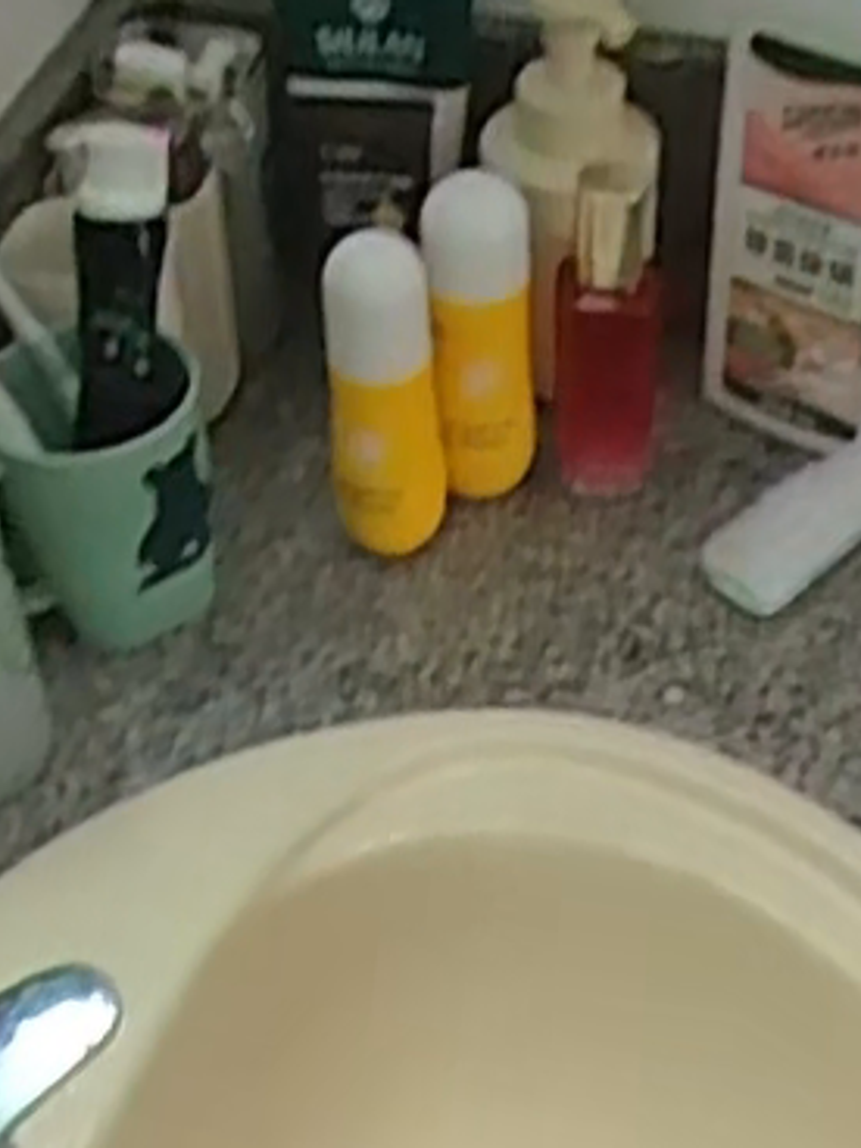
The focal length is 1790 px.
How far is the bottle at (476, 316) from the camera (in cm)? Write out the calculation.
Opposite edges: (470, 170), (481, 501)
Physical span ≈ 14.2 cm
Span in pixels = √((481 − 470)² + (501 − 170)²) = 331 px
Depth = focal length × physical span ÷ span in pixels = 1790 × 14.2 ÷ 331 = 76.8 cm
